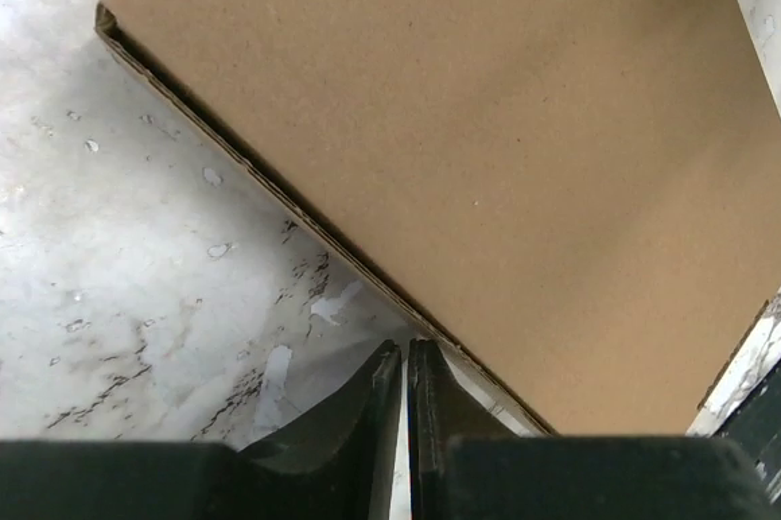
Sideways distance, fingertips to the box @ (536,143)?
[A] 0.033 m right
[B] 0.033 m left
A
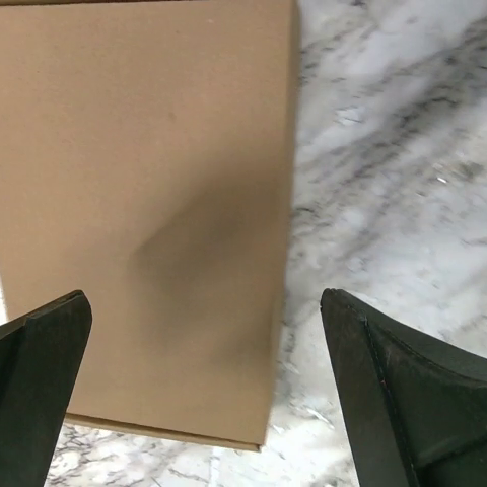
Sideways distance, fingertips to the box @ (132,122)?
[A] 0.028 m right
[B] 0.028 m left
B
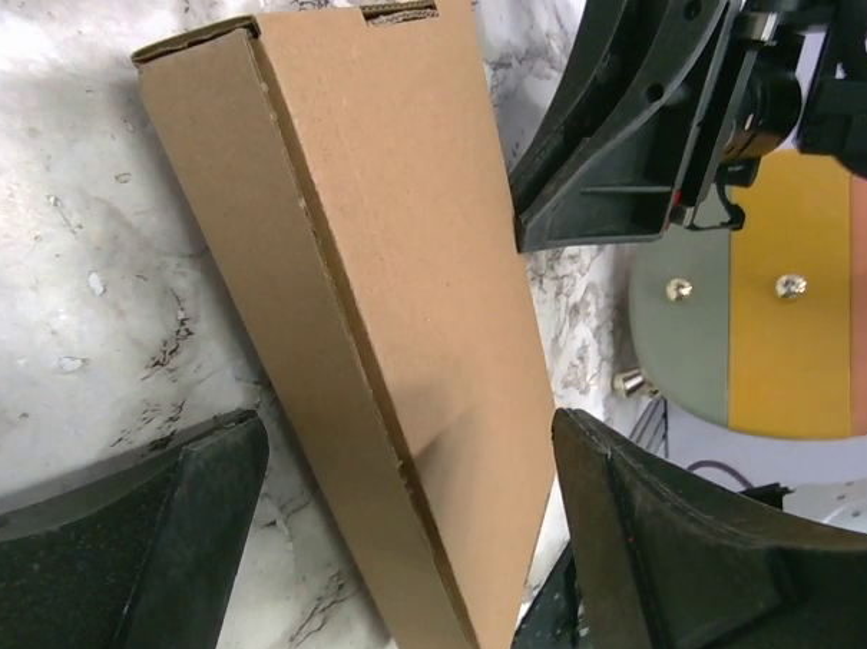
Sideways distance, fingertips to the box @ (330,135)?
0.014 m left
